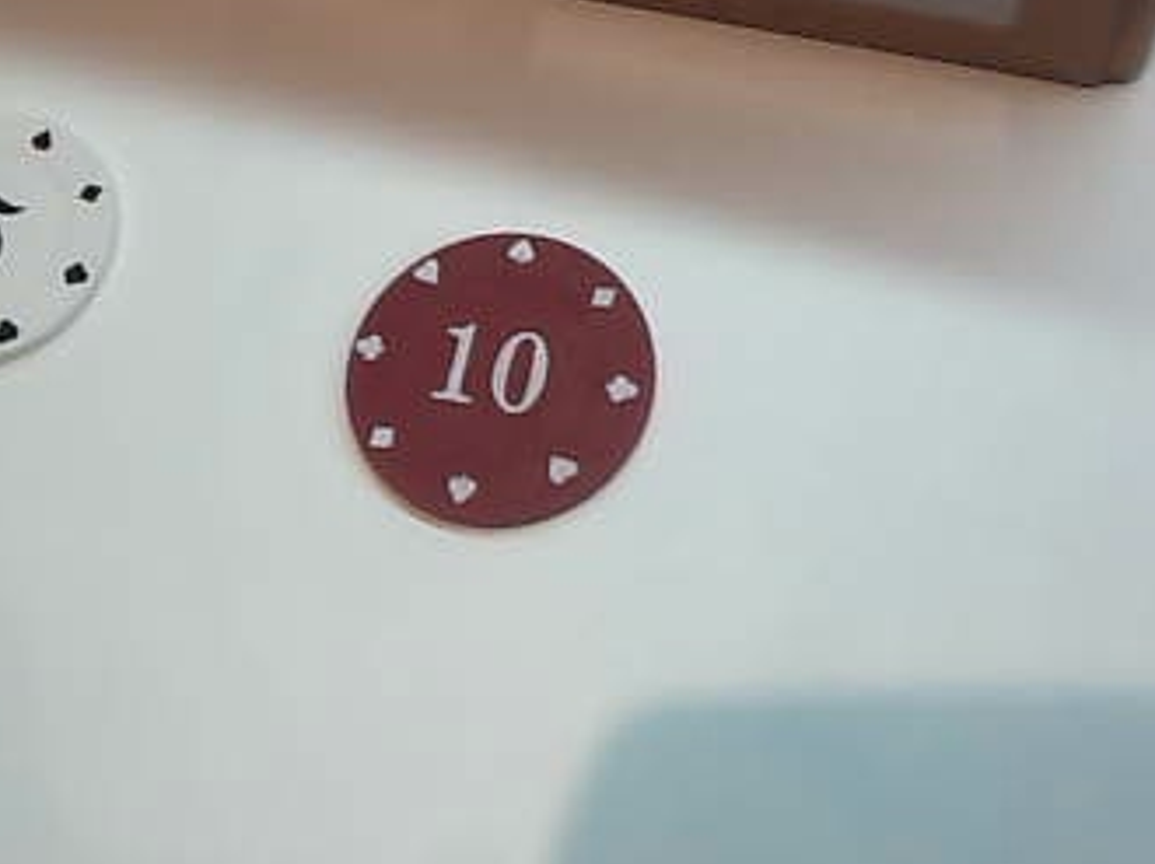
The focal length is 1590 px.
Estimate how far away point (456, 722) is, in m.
0.18
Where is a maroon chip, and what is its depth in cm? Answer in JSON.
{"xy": [502, 362], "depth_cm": 19.7}
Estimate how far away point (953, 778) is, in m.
0.17
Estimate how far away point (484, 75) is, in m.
0.21
